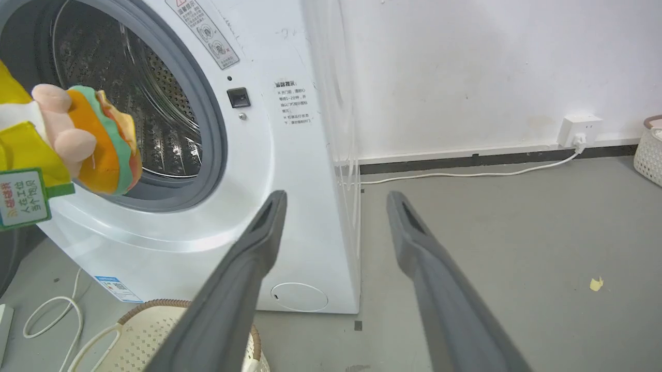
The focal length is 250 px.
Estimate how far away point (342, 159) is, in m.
0.397
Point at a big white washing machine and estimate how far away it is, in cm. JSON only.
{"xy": [224, 70], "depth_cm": 27.4}
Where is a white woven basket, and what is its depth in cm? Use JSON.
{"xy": [143, 327], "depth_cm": 47.8}
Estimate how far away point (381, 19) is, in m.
0.658
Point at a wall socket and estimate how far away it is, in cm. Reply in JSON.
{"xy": [577, 124], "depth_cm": 73.3}
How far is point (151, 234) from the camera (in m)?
0.466
